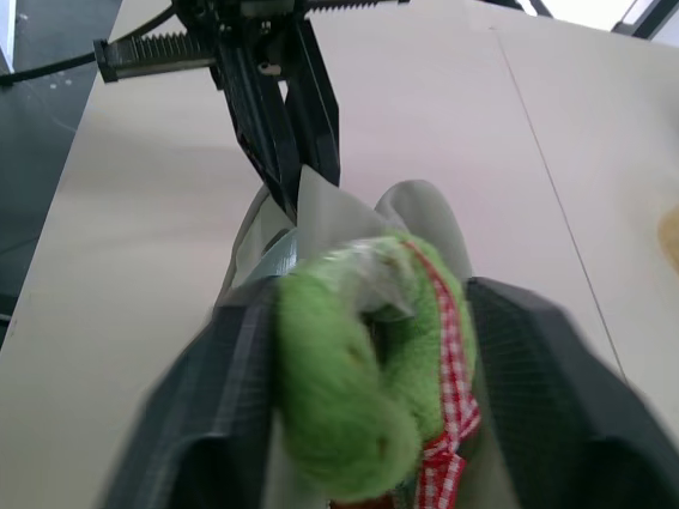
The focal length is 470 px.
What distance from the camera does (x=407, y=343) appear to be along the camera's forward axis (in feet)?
0.38

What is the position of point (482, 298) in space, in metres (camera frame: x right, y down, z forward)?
(0.025, 0.008, 0.083)

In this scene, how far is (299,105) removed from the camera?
6.59 inches

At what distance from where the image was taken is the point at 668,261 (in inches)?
15.84

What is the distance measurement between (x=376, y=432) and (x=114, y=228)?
260 mm

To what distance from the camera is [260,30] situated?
16.5cm

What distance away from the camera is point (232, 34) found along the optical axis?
0.16m

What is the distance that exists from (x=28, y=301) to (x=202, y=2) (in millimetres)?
192

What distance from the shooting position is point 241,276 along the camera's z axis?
0.18 m

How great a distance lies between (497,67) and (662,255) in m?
0.25

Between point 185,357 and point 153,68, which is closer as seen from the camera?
point 185,357

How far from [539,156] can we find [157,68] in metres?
0.37

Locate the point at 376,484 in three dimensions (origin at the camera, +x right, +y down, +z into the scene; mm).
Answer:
(6, 38, 77)

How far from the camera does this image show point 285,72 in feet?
0.57

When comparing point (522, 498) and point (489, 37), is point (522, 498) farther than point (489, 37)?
No

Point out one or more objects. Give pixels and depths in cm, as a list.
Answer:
- green plush keychain [338, 380]: 7.7 cm

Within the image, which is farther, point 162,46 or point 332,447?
point 162,46

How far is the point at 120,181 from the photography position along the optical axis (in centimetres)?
30.7
